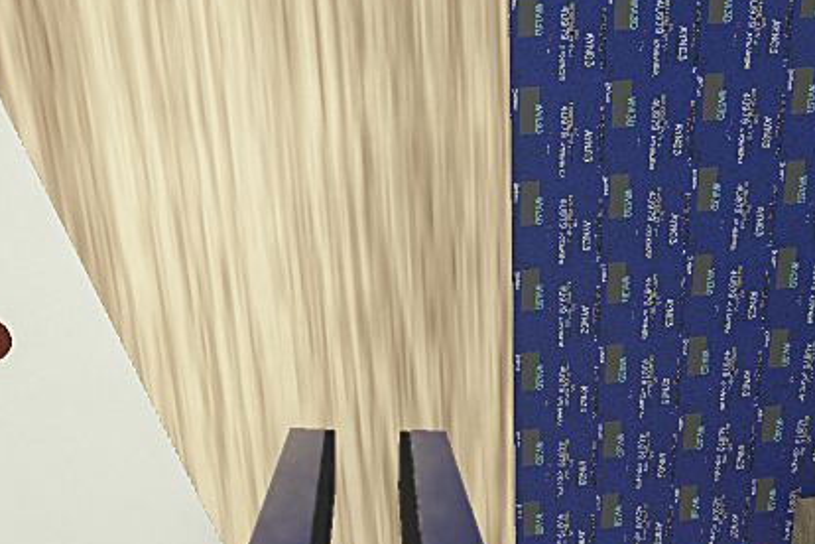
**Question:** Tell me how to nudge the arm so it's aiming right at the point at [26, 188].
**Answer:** 6.2 inches to the left / 0.4 inches up

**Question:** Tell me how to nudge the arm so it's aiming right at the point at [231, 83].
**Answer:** 2.5 inches to the left / 2.3 inches up

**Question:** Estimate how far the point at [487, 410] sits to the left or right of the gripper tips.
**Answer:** 2.4 inches to the right

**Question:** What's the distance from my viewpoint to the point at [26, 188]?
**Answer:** 11.0 inches

